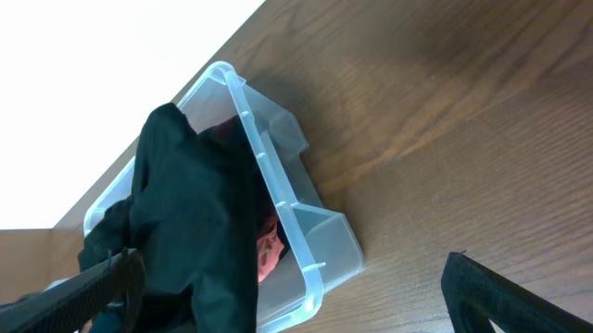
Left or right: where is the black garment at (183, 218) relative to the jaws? Left for the black garment at (183, 218).
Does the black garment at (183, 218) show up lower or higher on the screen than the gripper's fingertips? In the camera image, the black garment at (183, 218) appears higher than the gripper's fingertips.
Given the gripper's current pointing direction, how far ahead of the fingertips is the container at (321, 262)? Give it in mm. 123 millimeters ahead.
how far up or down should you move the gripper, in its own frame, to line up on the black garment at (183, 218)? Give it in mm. Move 99 millimeters down.
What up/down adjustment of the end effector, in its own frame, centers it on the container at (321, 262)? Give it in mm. You'd move 107 millimeters down.
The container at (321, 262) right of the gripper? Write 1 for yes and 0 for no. 1
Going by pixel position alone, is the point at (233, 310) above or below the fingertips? In the photo, the point at (233, 310) is below the fingertips.
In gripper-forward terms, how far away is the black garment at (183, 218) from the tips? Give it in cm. About 17.3 centimeters, forward only.
